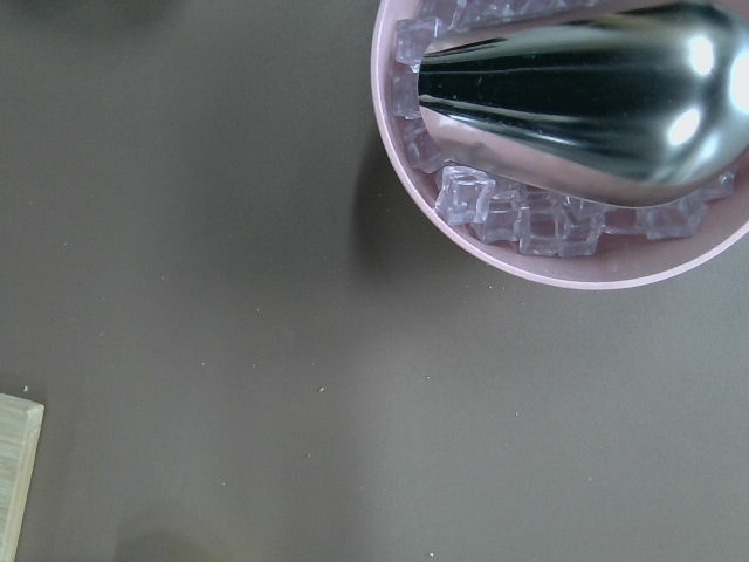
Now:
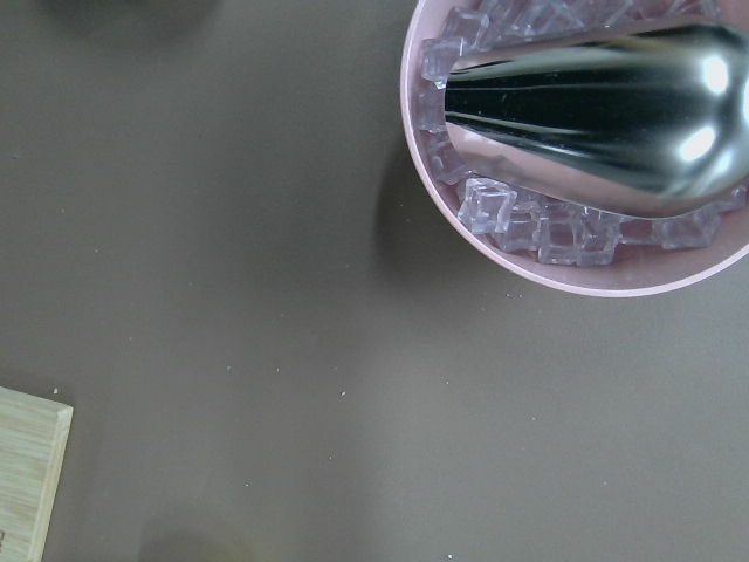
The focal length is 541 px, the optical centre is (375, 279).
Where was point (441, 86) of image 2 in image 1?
[416, 69]
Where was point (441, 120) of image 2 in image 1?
[416, 105]
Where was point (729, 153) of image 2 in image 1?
[715, 138]
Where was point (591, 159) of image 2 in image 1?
[572, 145]
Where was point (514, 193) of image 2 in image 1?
[492, 182]
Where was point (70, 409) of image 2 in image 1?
[41, 407]
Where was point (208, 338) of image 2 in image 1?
[182, 334]
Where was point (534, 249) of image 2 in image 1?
[515, 240]
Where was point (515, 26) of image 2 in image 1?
[494, 6]
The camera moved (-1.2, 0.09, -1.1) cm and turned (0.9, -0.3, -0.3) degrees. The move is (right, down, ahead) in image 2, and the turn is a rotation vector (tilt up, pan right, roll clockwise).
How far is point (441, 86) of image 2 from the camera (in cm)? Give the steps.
Same point in image 1: (416, 69)
Lens distortion: small
Without the rotation = (416, 69) rotated by (-0.9, 0.3, 0.3) degrees = (420, 79)
Shift in x = 420 - 441 = -21 px
Pixels from centre = 420 - 375 = 45 px
Depth = (focal length × move right - pixels from centre × move ahead) / shift = (541 × (-1.2) - 45 × (-1.1)) / (-21) = (-649.2 - (-49.5)) / (-21) = -599.7 / (-21) = 28.6 cm
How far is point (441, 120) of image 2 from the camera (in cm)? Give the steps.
Same point in image 1: (416, 105)
Lens distortion: small
Without the rotation = (416, 105) rotated by (-0.9, 0.3, 0.3) degrees = (420, 114)
Shift in x = 420 - 441 = -21 px
Pixels from centre = 420 - 375 = 45 px
Depth = (focal length × move right - pixels from centre × move ahead) / shift = (541 × (-1.2) - 45 × (-1.1)) / (-21) = (-649.2 - (-49.5)) / (-21) = -599.7 / (-21) = 28.6 cm
